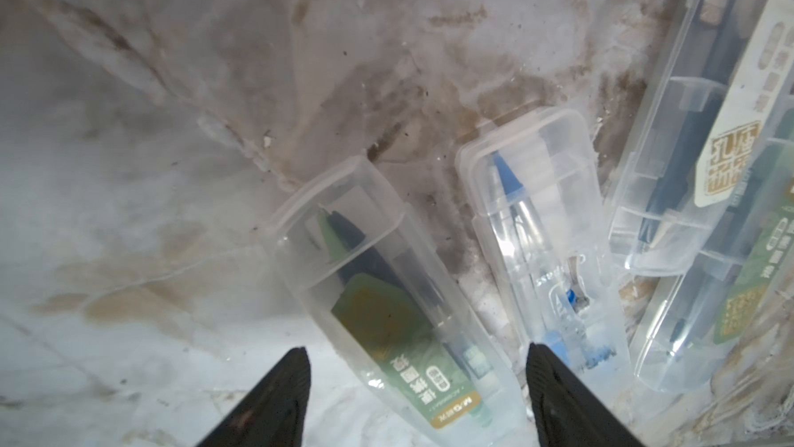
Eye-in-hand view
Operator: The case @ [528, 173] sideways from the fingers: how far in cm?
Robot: right by 4 cm
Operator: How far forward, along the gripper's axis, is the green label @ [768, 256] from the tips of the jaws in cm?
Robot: 4 cm
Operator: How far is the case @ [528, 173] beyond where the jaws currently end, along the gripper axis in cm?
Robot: 4 cm
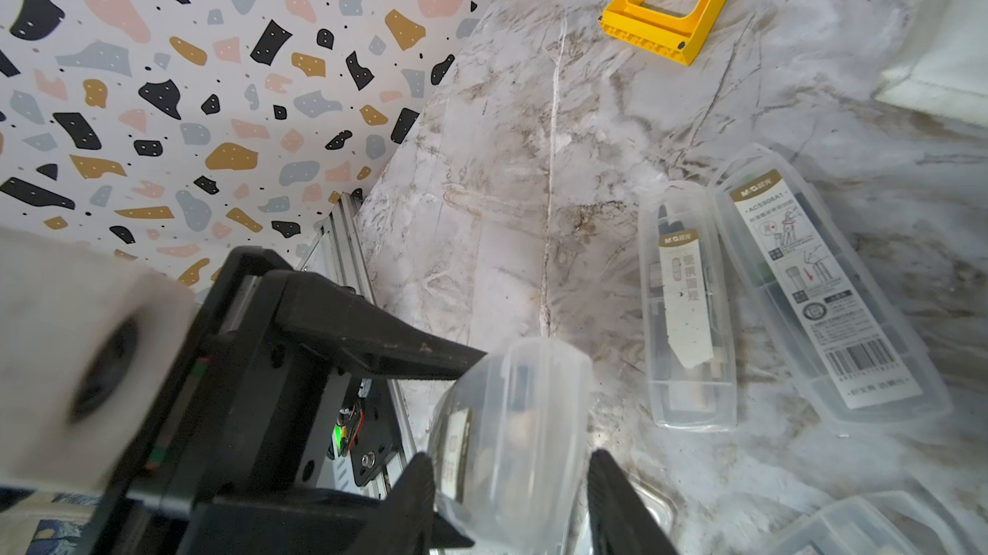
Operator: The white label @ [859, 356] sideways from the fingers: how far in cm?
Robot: right by 15 cm
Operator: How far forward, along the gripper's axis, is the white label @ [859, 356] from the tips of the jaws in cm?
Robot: 6 cm
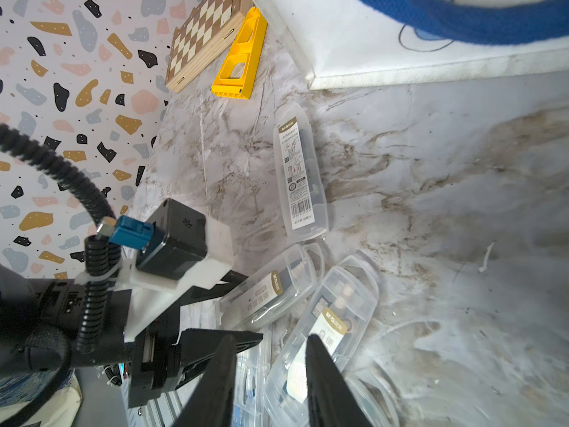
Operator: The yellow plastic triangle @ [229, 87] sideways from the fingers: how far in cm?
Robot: left by 7 cm
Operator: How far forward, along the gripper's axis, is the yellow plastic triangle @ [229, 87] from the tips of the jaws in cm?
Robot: 34 cm
